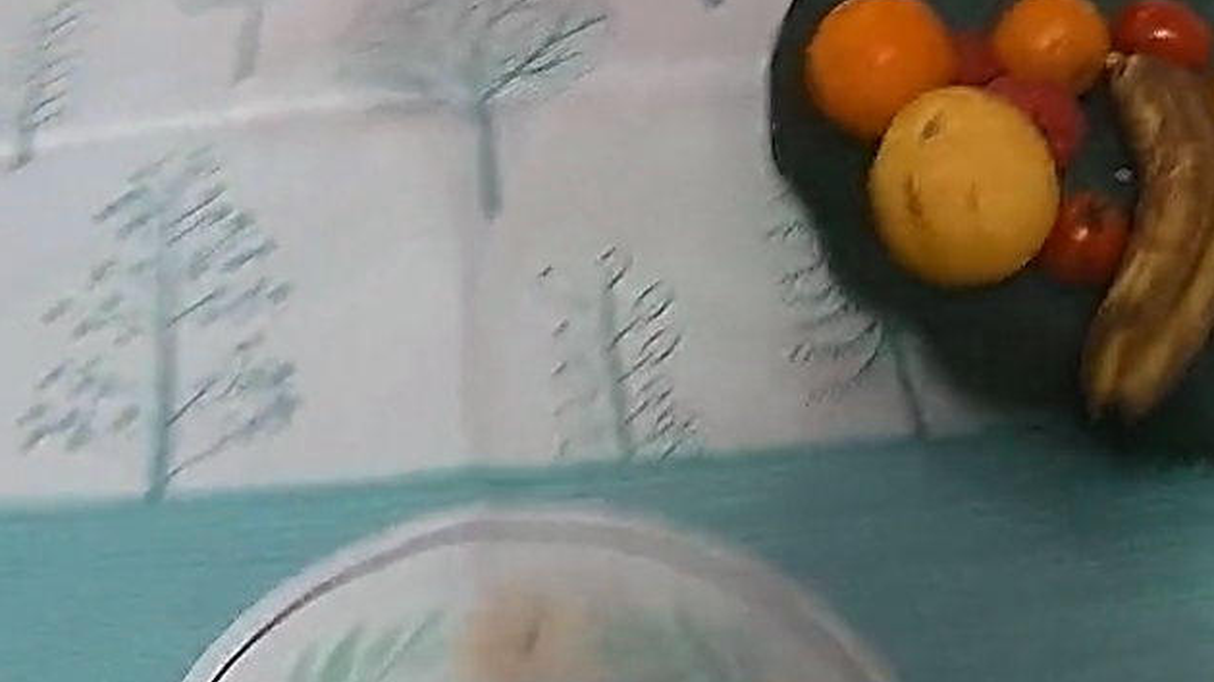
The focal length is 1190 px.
Operator: Does the yellow round fruit near x=960, y=178 have a width larger than 10 centimeters?
Robot: No.
